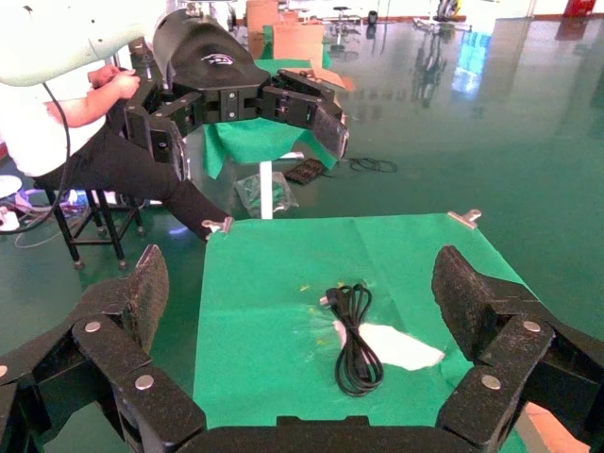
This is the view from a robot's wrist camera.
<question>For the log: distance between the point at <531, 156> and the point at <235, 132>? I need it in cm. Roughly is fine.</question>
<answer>223 cm</answer>
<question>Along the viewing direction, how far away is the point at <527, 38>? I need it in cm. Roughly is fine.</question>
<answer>574 cm</answer>
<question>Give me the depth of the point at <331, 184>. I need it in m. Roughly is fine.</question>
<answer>2.56 m</answer>
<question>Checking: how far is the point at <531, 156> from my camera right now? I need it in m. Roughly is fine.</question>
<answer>2.96 m</answer>
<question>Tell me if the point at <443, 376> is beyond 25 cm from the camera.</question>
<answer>yep</answer>
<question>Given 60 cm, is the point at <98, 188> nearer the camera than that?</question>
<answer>nope</answer>
